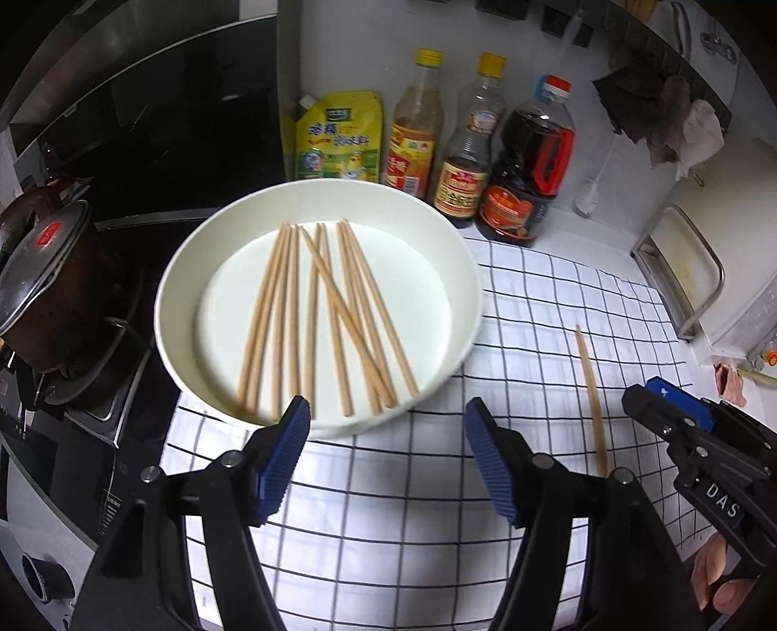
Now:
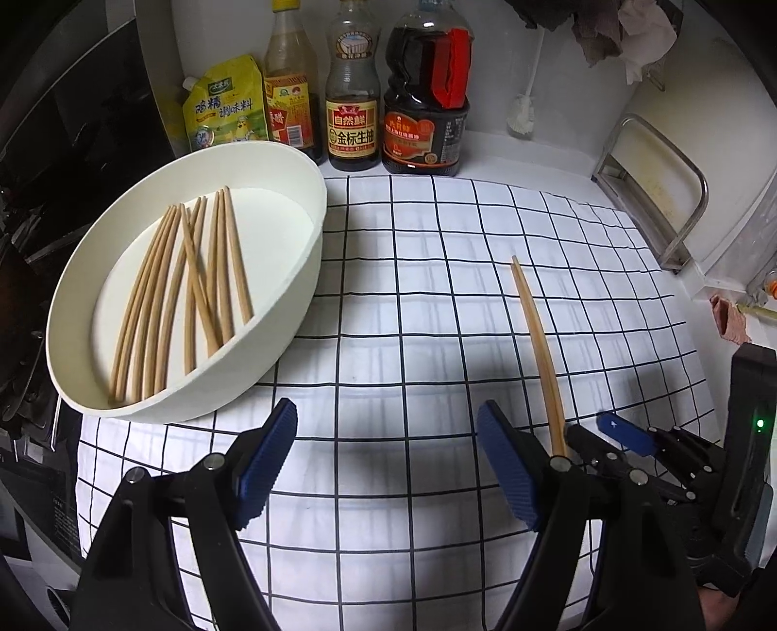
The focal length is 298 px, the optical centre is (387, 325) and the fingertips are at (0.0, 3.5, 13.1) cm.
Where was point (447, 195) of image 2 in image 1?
[532, 267]
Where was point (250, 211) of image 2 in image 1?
[375, 251]
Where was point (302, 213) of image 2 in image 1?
[428, 266]
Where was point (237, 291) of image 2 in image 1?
[384, 328]
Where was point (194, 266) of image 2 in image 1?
[335, 292]
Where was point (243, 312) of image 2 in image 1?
[395, 349]
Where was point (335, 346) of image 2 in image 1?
[460, 384]
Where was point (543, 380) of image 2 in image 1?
[594, 421]
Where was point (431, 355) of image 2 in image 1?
[525, 397]
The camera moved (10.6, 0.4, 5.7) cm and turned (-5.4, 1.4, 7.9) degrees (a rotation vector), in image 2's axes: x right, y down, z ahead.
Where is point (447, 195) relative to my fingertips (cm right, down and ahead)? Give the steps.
Match in image 1: (532, 267)
Lens distortion: too large to triangulate
Estimated depth ≈ 29.9 cm
Right of the camera ≈ 6.6 cm
Down from the camera ≈ -14.3 cm
Offset = (right, down, depth) - fingertips = (6.6, -14.3, 29.9) - (0.0, 3.5, 13.1) = (6.6, -17.8, 16.8) cm
Is that point where the fingertips would close? no
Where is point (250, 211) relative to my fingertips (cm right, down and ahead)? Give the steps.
Match in image 1: (375, 251)
Lens distortion: too large to triangulate
Estimated depth ≈ 26.3 cm
Right of the camera ≈ -13.9 cm
Down from the camera ≈ -11.6 cm
Offset = (right, down, depth) - fingertips = (-13.9, -11.6, 26.3) - (0.0, 3.5, 13.1) = (-13.9, -15.1, 13.2) cm
Is that point where the fingertips would close? no
